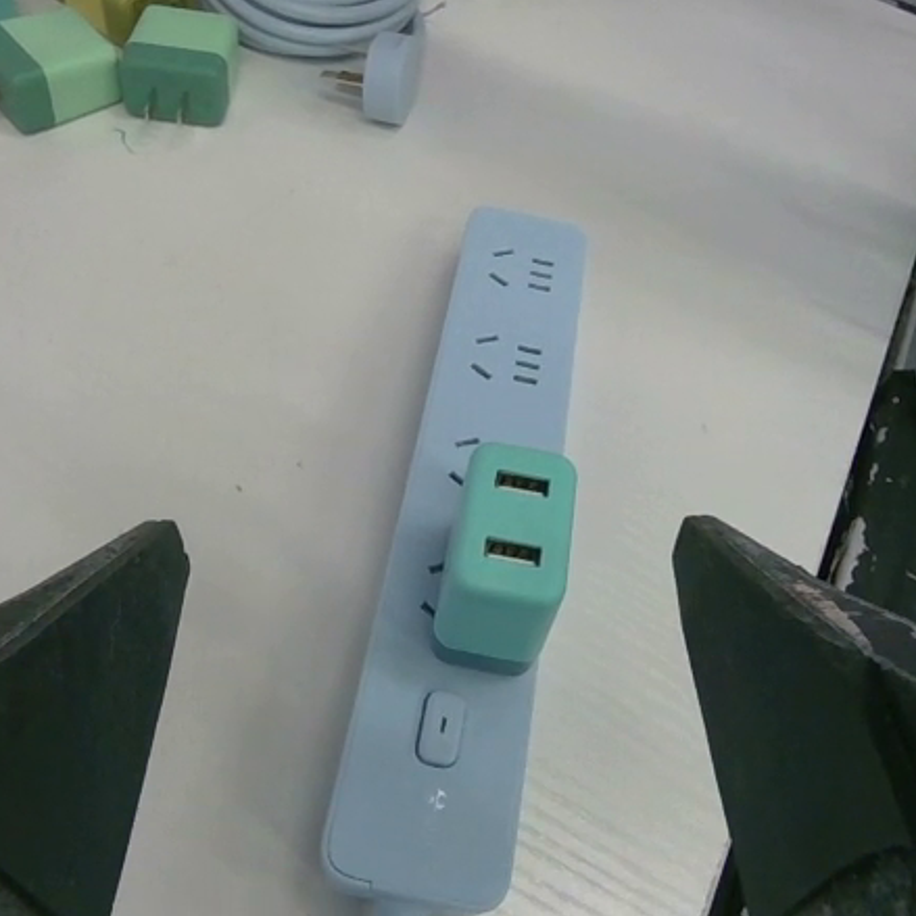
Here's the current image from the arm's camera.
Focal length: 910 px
**To get the light-blue power strip onto the teal plug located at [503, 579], is the required image direction down or up?
[A] down
[B] up**
B

**Is the width of the teal plug under 0.41 inches?
[A] No
[B] Yes**
A

